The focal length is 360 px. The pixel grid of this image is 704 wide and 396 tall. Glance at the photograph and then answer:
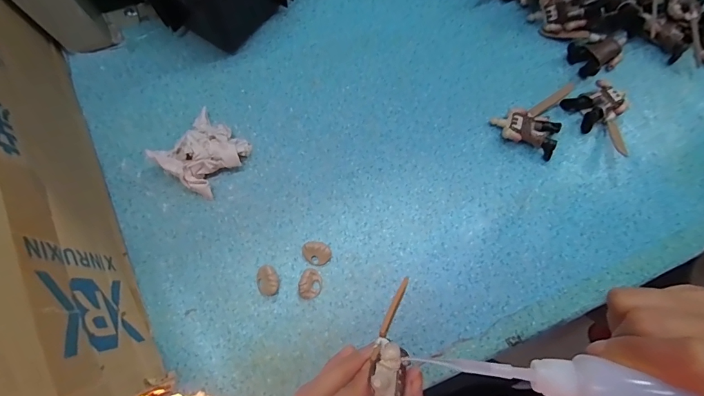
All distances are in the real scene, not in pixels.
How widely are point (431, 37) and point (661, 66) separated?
229 millimetres

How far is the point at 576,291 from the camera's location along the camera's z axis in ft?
1.010

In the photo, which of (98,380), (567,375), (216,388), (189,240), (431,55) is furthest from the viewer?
(431,55)

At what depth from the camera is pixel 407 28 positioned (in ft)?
1.234

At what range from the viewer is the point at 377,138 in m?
0.342

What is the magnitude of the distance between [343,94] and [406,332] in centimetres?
22.3

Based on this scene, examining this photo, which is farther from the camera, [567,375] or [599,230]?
[599,230]

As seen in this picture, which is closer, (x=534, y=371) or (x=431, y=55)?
(x=534, y=371)

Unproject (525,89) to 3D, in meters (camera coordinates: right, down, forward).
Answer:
(0.171, -0.106, 0.359)

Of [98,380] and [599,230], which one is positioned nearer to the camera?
[98,380]

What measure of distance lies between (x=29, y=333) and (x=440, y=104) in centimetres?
33.8

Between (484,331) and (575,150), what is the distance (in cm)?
18.7

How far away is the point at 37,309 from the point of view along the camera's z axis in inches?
7.17

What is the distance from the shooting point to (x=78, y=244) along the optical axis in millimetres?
250

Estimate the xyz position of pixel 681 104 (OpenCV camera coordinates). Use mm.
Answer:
(320, -90, 354)

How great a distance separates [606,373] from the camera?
0.478ft

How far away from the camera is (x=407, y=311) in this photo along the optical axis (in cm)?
30.3

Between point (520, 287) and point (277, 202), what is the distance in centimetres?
22.2

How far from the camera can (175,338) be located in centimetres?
29.1

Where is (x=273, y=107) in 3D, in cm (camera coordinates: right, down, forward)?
(-7.6, -8.7, 34.9)

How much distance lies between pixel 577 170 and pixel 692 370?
23.9cm

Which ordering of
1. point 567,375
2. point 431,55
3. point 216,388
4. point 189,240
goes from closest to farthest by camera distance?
point 567,375, point 216,388, point 189,240, point 431,55

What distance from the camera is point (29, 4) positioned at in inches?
11.80
